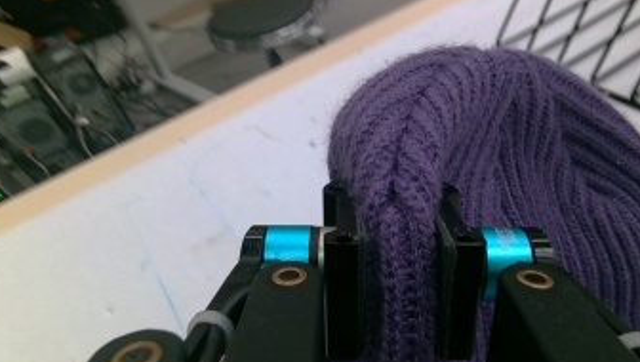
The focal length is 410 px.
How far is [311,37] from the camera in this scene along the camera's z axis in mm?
1837

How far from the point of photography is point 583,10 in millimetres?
391

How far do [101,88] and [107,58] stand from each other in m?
0.863

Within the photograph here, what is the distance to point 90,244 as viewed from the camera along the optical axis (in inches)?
12.09

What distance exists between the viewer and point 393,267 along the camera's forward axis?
0.260ft

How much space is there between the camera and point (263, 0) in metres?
1.229

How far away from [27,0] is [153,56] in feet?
3.610

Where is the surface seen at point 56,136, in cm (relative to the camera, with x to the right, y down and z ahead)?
(-80.3, -13.6, 131.5)

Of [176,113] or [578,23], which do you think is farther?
[176,113]

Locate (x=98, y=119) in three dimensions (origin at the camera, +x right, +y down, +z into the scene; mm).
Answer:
(-792, -221, 1536)

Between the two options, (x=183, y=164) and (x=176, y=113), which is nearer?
(x=183, y=164)

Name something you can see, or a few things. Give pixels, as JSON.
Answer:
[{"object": "purple beanie", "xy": [515, 155]}]

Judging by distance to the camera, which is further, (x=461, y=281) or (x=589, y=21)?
(x=589, y=21)

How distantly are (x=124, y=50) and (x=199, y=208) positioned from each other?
2.269 metres

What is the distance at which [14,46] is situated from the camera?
2.104 meters

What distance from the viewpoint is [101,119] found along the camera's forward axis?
5.074ft

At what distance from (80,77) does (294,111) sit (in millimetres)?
1377

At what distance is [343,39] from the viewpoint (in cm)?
49.8
